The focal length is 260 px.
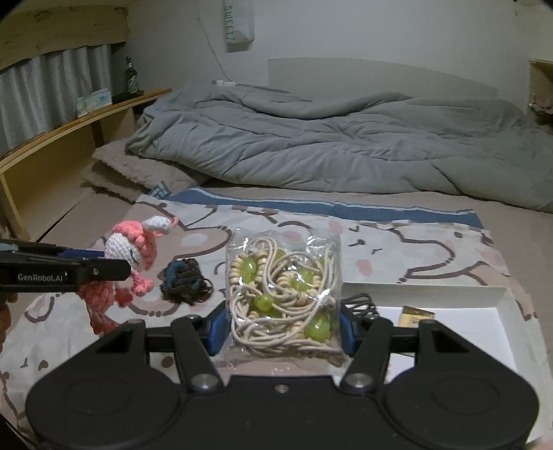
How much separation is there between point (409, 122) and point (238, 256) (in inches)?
38.45

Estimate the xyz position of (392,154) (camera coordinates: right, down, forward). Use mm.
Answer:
(348, -219, 725)

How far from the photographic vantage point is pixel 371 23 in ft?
2.87

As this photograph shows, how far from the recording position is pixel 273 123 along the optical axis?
0.92 metres

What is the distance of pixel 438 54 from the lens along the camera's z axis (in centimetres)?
85.7

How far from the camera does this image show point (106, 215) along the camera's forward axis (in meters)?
0.72

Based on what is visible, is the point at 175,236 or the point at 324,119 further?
the point at 324,119

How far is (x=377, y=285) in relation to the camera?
0.37 m

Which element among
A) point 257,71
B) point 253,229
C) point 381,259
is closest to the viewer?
point 381,259

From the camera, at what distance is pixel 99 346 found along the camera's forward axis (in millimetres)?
60

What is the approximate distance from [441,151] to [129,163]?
1008mm

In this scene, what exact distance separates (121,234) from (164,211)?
1.593 ft

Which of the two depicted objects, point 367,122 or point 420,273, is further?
point 367,122

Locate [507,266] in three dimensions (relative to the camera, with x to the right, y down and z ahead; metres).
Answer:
(0.513, 0.083, 0.409)

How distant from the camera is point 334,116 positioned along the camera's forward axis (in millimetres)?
977

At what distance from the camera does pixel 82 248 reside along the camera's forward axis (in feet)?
1.90

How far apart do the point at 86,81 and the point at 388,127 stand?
141.4 centimetres

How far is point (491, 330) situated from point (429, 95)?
3.532 ft

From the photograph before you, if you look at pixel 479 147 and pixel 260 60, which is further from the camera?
pixel 260 60

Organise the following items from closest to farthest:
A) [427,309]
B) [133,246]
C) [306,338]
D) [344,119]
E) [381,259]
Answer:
[306,338] → [133,246] → [427,309] → [381,259] → [344,119]

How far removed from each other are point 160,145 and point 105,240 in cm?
35.5

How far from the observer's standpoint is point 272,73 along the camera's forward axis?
3.653ft

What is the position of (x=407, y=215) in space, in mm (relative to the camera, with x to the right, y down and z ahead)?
(326, -28, 596)
